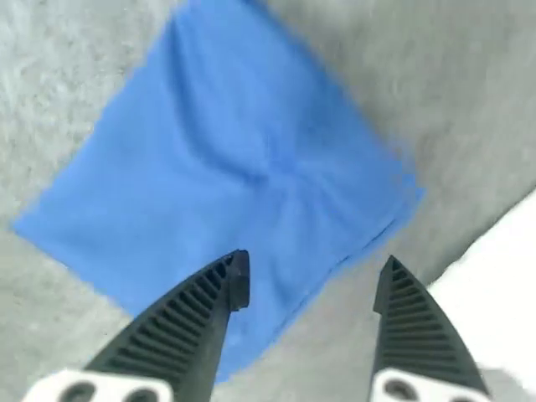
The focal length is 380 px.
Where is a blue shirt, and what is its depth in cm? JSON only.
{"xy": [244, 167], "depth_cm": 20.8}
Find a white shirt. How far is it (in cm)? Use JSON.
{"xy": [494, 277], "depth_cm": 20.0}
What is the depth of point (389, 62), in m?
0.192
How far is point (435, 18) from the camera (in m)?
0.187
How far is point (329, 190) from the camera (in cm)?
20.9
